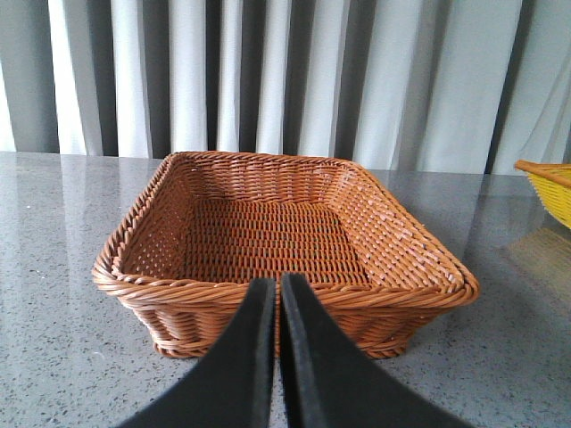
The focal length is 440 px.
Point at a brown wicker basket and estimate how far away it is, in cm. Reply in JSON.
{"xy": [219, 220], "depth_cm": 48.9}
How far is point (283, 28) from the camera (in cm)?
72.0
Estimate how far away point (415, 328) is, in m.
0.29
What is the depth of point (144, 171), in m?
0.68
